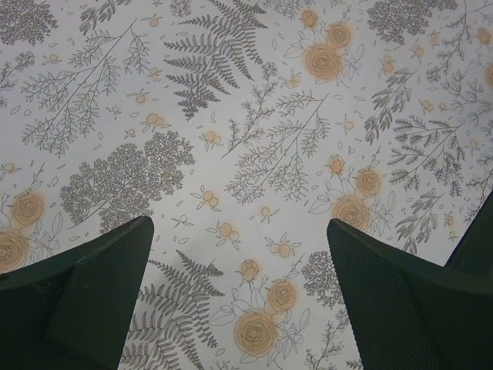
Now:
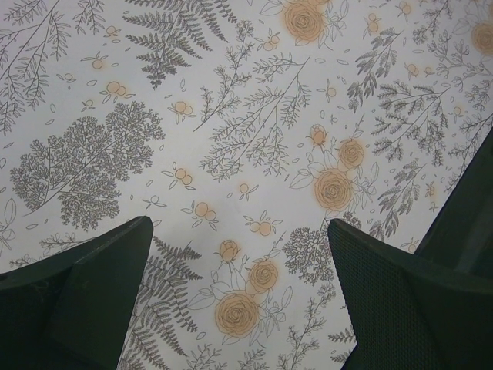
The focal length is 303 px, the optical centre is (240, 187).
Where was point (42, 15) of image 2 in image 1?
[98, 59]
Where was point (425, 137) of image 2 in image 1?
[442, 168]
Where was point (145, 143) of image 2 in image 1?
[178, 168]
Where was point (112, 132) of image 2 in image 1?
[148, 158]
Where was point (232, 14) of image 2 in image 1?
[258, 57]
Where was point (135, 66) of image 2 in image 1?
[173, 101]
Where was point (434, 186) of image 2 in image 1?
[452, 216]
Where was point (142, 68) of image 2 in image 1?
[178, 103]
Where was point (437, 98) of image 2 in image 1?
[453, 132]
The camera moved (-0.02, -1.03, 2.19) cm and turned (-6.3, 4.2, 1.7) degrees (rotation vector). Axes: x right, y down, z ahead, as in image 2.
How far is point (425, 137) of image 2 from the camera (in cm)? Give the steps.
In image 1: (442, 168)
Lens distortion: small
Corrected for the turn = (442, 168) rotated by (6.3, -4.2, -1.7) degrees = (413, 130)
Parallax in x = 413 - 425 = -12 px
Pixels from centre = 413 - 240 = 173 px
Depth = (focal length * move right - pixels from centre * move ahead) / parallax = (303 * (-0.02) - 173 * 2.19) / (-12) = (-6.06 - 378.87) / (-12) = -384.93 / (-12) = 32.1 cm
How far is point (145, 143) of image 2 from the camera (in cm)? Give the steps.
In image 1: (178, 168)
Lens distortion: small
Corrected for the turn = (178, 168) rotated by (6.3, -4.2, -1.7) degrees = (152, 136)
Parallax in x = 152 - 145 = 7 px, too small to triangulate
Depth by eye ≈ 26.5 cm
